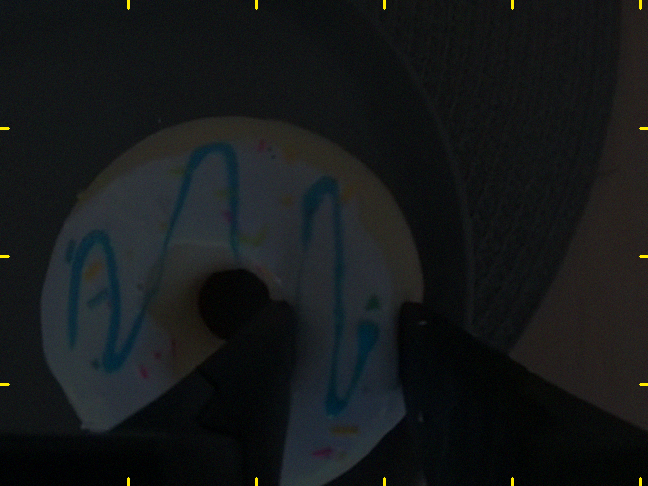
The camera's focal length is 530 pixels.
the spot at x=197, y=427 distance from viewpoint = 59 mm
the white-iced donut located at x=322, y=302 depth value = 106 mm
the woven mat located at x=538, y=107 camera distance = 149 mm
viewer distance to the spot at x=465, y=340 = 88 mm
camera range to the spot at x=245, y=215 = 108 mm
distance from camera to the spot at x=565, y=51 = 152 mm
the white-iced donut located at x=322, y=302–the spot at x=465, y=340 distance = 30 mm
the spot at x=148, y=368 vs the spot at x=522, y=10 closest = the spot at x=148, y=368
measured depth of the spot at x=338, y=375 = 104 mm
